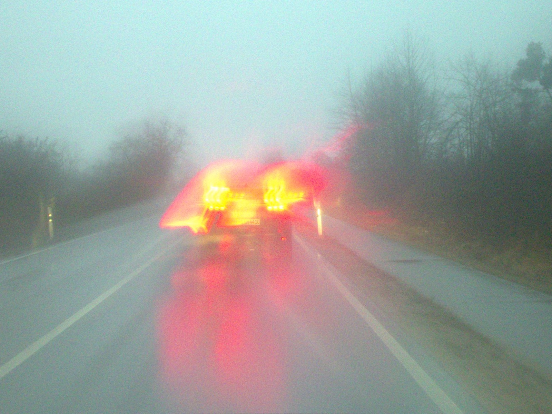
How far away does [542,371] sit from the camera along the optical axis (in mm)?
11113

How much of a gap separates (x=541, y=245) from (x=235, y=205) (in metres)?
7.74

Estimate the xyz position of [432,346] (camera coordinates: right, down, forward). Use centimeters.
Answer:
(160, 141, 1206)

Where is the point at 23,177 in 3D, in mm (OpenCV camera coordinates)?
(-10684, -1244, 50038)

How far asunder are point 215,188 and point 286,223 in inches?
57.0

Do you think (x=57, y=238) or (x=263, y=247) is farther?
(x=57, y=238)

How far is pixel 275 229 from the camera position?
21.4 metres

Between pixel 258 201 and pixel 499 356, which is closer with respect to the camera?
pixel 499 356

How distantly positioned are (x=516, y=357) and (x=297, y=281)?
9.88 metres

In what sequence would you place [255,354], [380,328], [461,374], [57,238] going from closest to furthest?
1. [461,374]
2. [380,328]
3. [255,354]
4. [57,238]

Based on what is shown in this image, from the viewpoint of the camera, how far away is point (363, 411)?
8242 mm

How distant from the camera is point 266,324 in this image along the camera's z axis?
21394 millimetres

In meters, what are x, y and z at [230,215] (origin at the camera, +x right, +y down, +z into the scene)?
(-0.81, 0.16, 21.43)

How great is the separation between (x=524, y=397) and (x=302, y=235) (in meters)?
12.3

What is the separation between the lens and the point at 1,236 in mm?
43132

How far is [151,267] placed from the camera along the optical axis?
21829 millimetres

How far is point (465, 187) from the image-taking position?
1615 inches

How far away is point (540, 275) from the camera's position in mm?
22633

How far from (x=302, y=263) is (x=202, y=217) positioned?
199 cm

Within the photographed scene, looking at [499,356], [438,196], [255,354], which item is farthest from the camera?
[438,196]

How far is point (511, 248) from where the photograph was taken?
1049 inches

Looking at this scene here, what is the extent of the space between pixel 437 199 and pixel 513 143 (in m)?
10.1

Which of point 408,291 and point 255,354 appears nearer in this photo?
point 408,291
